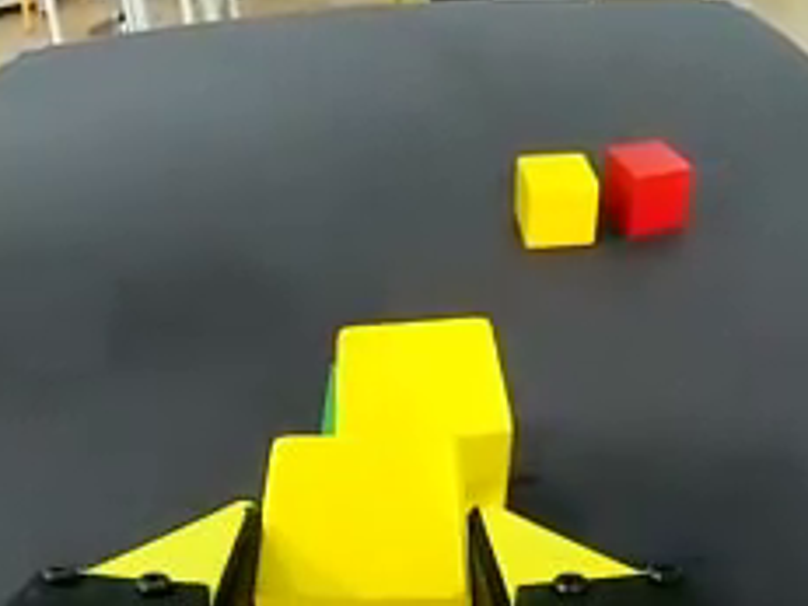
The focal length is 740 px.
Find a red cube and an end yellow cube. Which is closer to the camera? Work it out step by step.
Red cube: pixel (641, 180), depth: about 30.5 cm
End yellow cube: pixel (410, 376), depth: about 13.2 cm
Compare the depths: 13.2 < 30.5
Closer: end yellow cube
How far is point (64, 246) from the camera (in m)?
0.340
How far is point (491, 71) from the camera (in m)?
0.479
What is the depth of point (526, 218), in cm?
31.6
